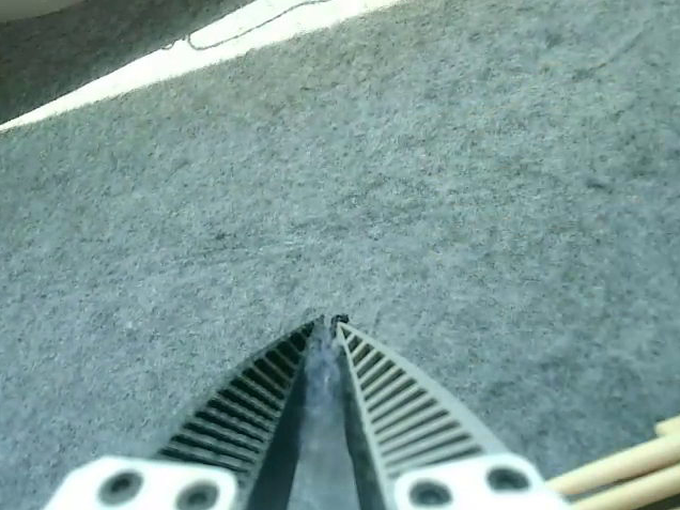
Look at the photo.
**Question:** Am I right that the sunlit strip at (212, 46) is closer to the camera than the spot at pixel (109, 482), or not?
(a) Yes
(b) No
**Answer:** b

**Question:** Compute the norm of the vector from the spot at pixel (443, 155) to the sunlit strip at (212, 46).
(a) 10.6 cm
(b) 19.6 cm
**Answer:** b

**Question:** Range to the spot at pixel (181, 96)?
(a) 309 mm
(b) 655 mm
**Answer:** a

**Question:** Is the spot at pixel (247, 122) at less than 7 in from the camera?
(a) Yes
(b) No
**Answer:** b

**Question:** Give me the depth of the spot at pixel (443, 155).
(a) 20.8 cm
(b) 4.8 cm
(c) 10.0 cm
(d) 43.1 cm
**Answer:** a

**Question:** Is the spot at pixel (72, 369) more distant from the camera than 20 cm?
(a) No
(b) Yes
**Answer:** b

